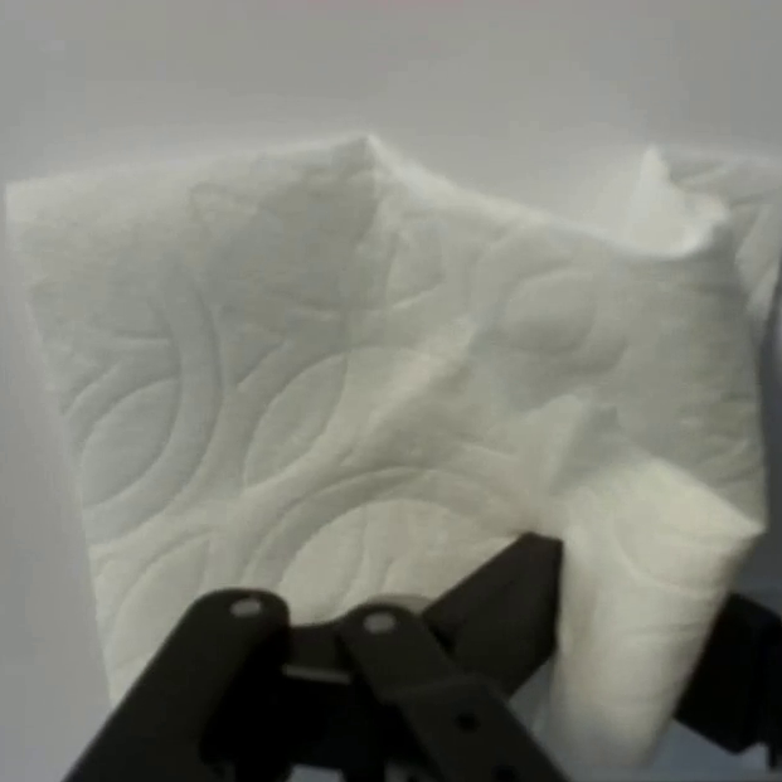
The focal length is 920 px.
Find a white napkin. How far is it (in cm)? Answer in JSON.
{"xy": [384, 373], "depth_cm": 14.0}
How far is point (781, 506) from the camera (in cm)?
15.8
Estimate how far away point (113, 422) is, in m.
0.141
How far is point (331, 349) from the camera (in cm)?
13.9
